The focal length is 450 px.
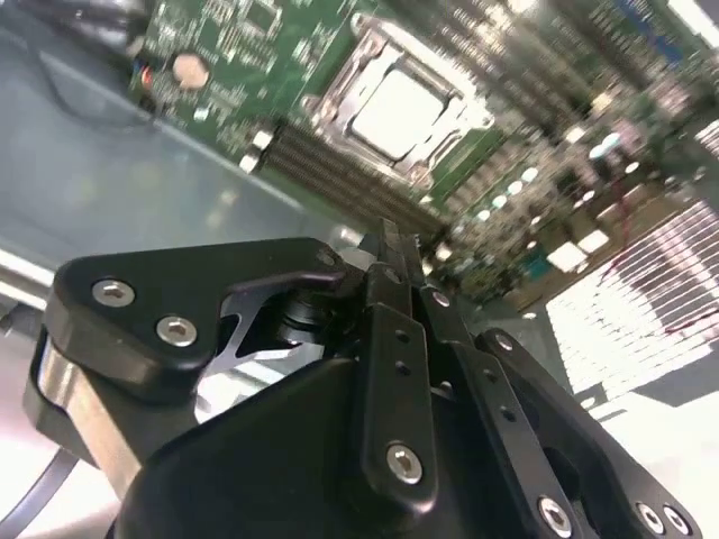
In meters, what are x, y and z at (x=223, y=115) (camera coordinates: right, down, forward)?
(-0.087, -0.098, 0.285)

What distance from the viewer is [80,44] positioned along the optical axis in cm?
27.5

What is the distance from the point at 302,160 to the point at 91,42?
5.83 inches

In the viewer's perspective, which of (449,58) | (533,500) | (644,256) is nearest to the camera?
(533,500)

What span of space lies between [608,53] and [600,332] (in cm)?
16.1

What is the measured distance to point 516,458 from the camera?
2.80 inches

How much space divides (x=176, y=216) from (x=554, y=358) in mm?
251

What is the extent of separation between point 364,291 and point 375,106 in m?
0.185

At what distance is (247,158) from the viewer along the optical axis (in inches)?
11.23

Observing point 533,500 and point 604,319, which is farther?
point 604,319

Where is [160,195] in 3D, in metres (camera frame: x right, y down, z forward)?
(-0.111, -0.040, 0.249)

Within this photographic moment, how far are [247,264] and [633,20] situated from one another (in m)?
0.252

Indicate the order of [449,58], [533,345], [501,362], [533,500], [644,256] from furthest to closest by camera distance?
[533,345], [644,256], [449,58], [501,362], [533,500]

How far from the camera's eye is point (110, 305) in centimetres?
7.0

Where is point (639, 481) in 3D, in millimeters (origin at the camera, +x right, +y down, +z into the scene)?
(54, 41, 84)

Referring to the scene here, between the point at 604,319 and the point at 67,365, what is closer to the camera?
the point at 67,365

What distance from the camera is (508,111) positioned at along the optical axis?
269mm

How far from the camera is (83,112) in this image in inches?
9.89

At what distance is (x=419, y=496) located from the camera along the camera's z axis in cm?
5.9

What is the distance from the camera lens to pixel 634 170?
0.283 m

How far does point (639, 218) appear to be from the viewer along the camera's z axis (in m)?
0.285

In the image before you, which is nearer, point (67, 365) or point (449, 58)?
point (67, 365)

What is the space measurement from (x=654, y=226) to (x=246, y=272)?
275mm
